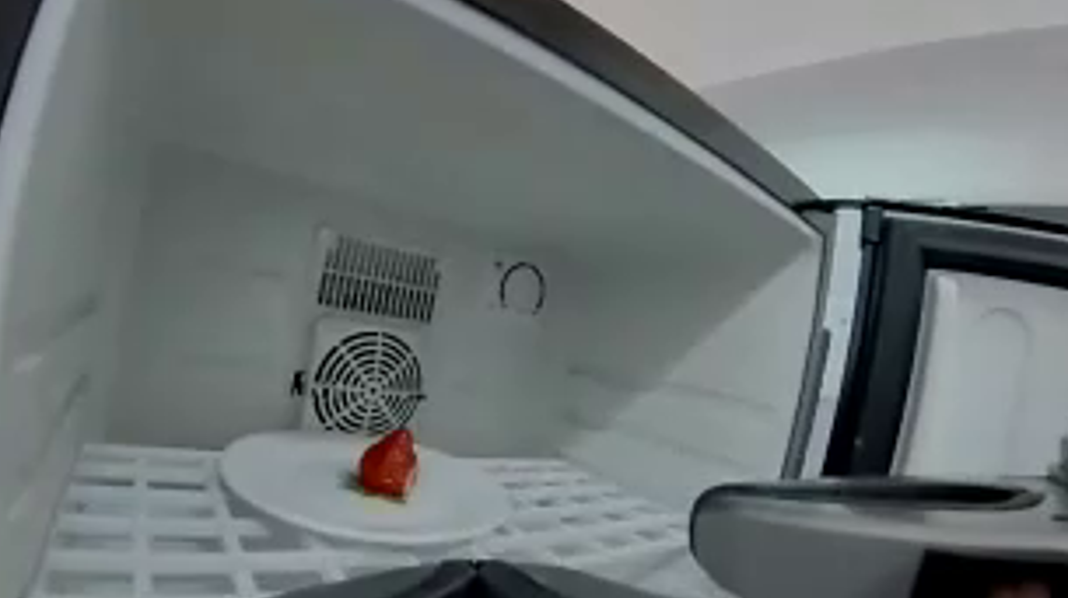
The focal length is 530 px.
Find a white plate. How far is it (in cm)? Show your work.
Pixel: (292, 477)
Edge pixels: (223, 474), (508, 508)
Apparent size = √((508 - 223)² + (508 - 474)²) = 287 px
Physical size ≈ 15.0 cm
Distance = focal length · physical size / apparent size = 530 · 15.0 / 287 = 27.7 cm
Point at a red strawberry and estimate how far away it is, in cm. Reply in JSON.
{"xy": [386, 470], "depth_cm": 26.2}
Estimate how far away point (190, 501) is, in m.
0.213
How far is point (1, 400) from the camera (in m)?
0.096
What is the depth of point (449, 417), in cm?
40.2
